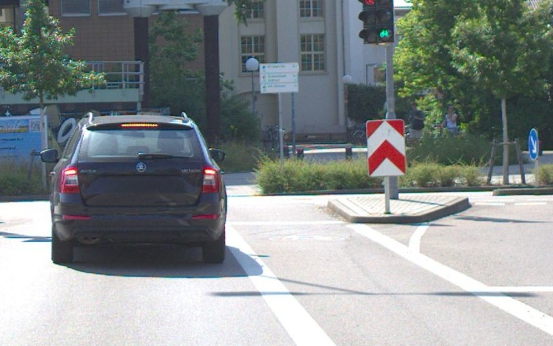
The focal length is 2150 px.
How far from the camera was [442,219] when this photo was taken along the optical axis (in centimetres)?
2917

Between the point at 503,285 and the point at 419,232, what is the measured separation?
7684 mm

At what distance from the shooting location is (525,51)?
2141 inches

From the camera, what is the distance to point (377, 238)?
985 inches

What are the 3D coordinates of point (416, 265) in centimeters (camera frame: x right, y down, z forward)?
(137, 89, 2120)

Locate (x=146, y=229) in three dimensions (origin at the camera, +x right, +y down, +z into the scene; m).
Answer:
(-1.23, 0.53, 20.41)

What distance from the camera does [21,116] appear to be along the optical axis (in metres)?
66.4

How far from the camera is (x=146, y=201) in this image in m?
20.5

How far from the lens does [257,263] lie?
2097cm

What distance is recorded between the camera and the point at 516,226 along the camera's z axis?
27.4 metres

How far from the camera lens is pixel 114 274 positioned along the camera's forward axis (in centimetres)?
1967

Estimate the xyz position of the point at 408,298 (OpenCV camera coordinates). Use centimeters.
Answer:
(106, 101, 1746)

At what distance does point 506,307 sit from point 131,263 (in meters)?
5.19

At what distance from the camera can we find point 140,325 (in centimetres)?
1495
